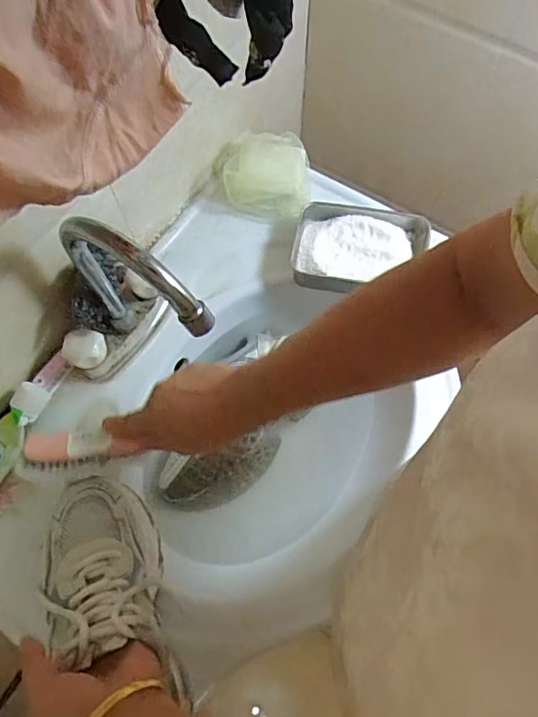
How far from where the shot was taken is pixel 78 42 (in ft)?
0.818

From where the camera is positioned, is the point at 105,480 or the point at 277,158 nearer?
the point at 105,480

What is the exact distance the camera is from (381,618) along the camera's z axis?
252mm

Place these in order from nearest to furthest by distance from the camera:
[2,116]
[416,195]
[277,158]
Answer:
[2,116] < [277,158] < [416,195]

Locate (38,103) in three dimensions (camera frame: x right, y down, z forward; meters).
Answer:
(-0.108, -0.120, 0.247)

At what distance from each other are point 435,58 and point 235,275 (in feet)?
1.086

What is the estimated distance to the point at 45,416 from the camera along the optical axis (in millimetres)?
553

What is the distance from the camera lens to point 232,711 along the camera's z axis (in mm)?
435

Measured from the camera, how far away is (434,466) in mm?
249

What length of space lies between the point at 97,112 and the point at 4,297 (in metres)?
0.276

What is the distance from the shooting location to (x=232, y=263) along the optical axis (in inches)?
24.94

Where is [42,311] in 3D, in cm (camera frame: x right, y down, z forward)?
(-22.6, -4.7, 52.7)

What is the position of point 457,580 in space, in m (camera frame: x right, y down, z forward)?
(0.071, 0.083, 0.198)

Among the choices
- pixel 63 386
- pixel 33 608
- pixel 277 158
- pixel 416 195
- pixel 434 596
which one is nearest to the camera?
pixel 434 596

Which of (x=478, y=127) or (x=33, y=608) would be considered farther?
(x=478, y=127)

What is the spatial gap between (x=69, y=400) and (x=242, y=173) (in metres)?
0.320

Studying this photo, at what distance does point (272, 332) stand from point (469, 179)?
1.039 feet

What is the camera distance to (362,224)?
23.45 inches

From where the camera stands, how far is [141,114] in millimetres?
300

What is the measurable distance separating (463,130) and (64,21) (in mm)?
510

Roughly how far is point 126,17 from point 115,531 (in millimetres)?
376

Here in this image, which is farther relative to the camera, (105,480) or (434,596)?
(105,480)

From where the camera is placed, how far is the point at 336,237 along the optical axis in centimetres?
60.0
